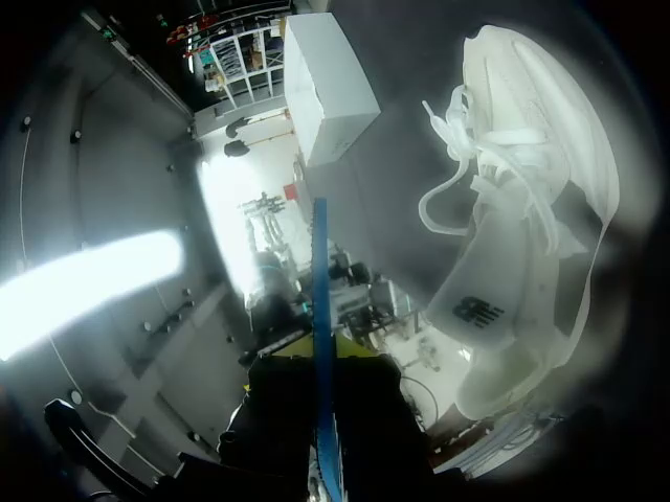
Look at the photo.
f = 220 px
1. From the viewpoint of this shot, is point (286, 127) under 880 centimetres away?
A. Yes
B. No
A
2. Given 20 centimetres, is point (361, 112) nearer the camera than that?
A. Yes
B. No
B
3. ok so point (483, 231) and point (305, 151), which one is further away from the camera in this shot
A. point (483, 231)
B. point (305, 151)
B
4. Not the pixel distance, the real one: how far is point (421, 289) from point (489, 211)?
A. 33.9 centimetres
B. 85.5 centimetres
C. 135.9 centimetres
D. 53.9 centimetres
A
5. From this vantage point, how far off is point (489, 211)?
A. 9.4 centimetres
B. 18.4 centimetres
A
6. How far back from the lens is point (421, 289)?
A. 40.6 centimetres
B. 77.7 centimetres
A
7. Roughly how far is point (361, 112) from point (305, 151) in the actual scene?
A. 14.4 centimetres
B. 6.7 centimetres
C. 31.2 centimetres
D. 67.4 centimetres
C
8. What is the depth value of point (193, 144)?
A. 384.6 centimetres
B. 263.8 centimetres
A
